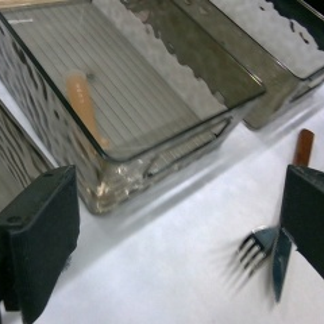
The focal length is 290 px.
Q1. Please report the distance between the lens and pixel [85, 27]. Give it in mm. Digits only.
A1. 329

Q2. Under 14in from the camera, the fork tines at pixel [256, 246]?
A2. yes

